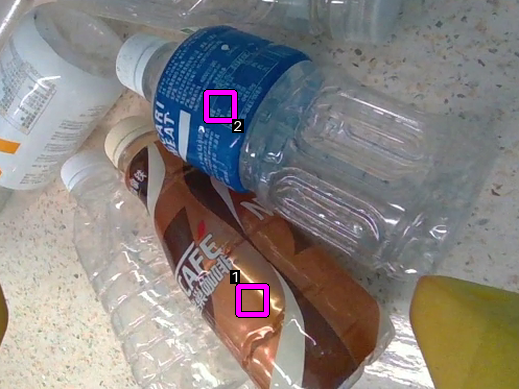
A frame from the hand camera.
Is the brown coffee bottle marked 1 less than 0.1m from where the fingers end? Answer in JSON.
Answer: {"estimate": true}
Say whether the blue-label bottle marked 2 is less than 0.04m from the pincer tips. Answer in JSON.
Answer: {"estimate": false}
